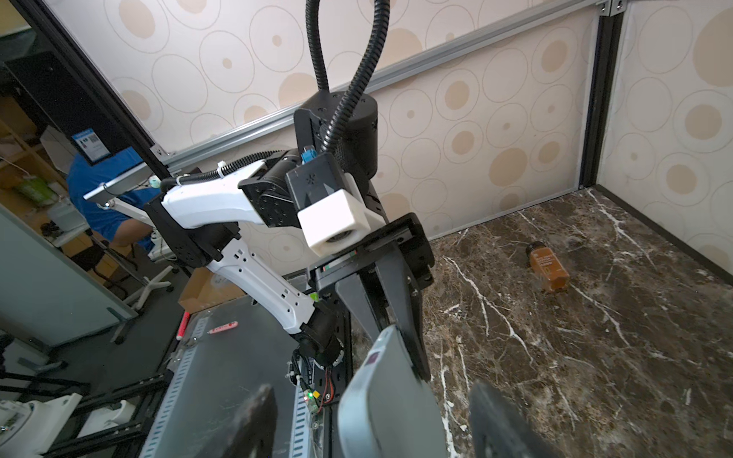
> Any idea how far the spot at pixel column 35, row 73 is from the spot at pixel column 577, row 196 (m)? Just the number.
1.305
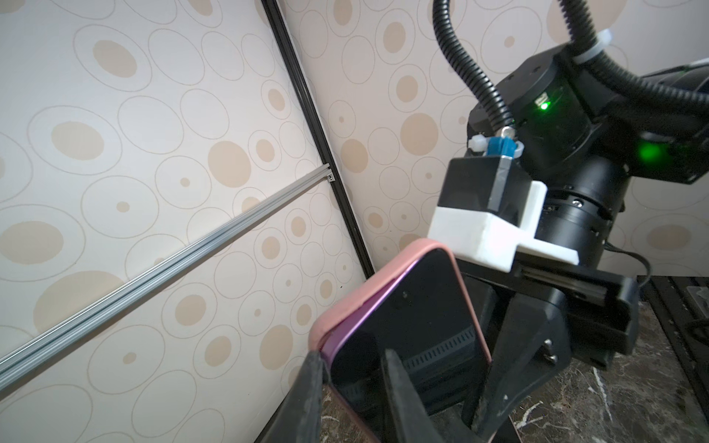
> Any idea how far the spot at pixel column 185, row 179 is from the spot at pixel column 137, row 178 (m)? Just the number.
0.080
